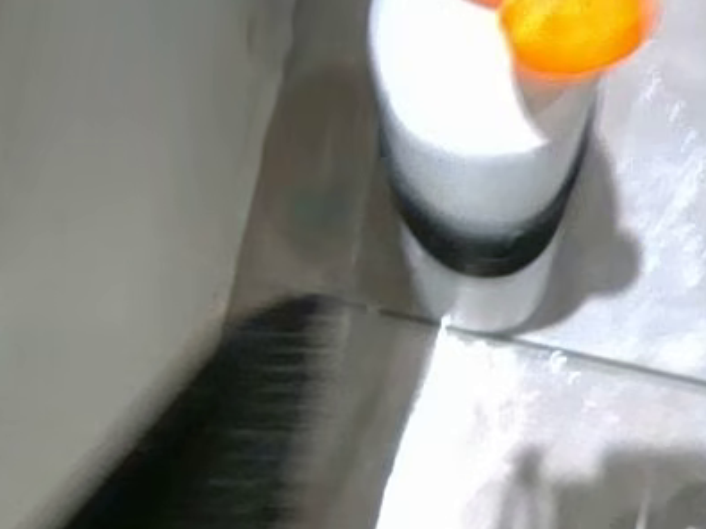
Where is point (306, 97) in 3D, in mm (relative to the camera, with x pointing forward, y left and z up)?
(525, 18, 71)

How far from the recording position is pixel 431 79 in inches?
10.55

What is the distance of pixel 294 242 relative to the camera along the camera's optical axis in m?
0.52

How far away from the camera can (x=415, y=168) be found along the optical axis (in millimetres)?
312

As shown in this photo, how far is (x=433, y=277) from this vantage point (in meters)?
0.43

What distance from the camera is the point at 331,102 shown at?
52.3 centimetres

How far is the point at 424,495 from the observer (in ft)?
1.60

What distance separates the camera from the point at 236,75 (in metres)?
0.48

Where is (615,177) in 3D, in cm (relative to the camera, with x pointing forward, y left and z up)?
(50.3, -11.4, 3.9)

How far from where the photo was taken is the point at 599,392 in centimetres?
48.6

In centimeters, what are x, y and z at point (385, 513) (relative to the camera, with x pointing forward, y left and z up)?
(48.8, -1.3, -10.4)

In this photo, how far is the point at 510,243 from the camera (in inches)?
13.58

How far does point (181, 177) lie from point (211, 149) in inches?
1.22
